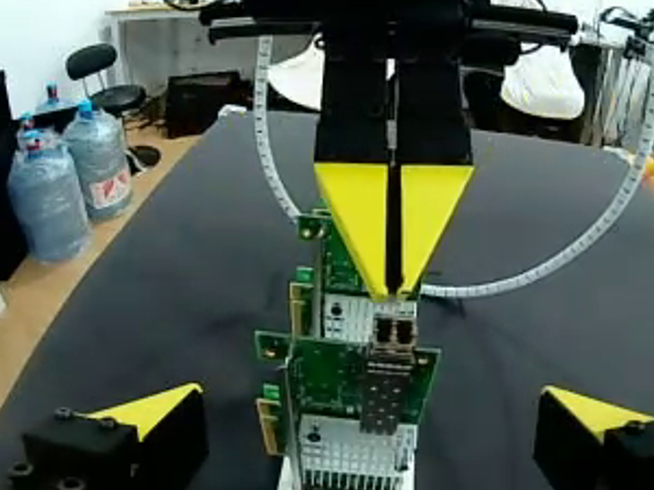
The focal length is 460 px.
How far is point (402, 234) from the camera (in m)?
0.121
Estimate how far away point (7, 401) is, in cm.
24.6
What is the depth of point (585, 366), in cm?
33.6
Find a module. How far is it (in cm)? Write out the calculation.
Position in the image: (341, 410)
Opposite edges: (255, 335), (430, 382)
Apparent span = √((430 − 255)² + (382 − 335)²) = 181 px
Physical span ≈ 6.6 cm
Depth = focal length × physical span / apparent span = 460 × 6.6 / 181 = 16.8 cm
